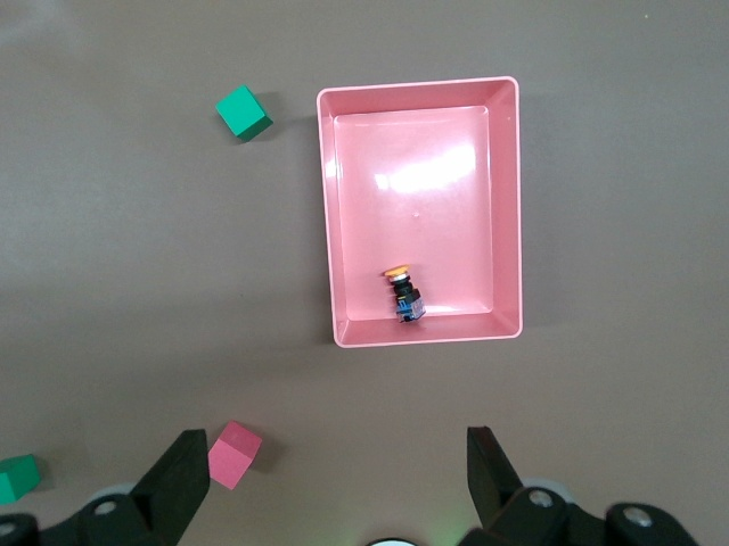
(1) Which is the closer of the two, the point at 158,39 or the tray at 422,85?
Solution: tray at 422,85
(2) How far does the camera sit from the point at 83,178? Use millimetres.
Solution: 644
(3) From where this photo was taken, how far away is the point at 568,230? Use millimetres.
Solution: 636
